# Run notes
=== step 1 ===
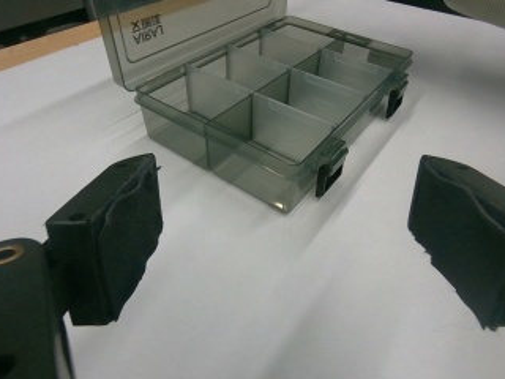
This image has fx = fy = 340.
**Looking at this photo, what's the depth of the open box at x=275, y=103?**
22.6 centimeters

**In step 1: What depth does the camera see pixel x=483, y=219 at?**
7.5 centimeters

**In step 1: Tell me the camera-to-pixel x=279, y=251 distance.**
19.2 centimeters

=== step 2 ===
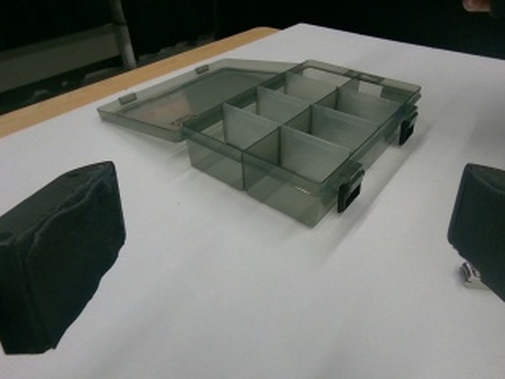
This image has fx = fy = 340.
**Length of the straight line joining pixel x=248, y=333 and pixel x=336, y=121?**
19.1 centimeters

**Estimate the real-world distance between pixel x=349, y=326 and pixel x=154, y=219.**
15.2 centimeters

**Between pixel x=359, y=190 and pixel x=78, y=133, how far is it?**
28.1 centimeters

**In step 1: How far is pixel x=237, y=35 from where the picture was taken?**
29.9 centimeters

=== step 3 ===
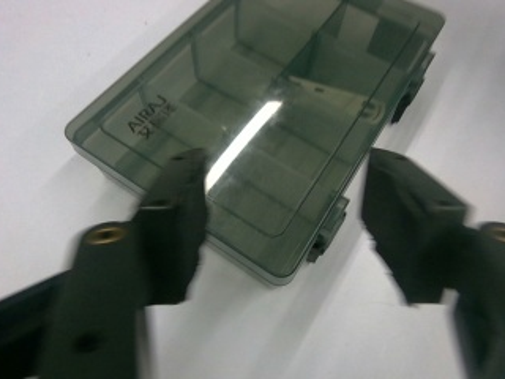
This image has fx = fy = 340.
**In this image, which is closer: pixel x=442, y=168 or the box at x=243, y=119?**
the box at x=243, y=119

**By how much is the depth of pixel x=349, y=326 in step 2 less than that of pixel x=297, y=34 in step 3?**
4.0 centimeters

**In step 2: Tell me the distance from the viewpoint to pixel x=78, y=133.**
35.2 centimeters

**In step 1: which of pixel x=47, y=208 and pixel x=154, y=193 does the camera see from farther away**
pixel x=47, y=208

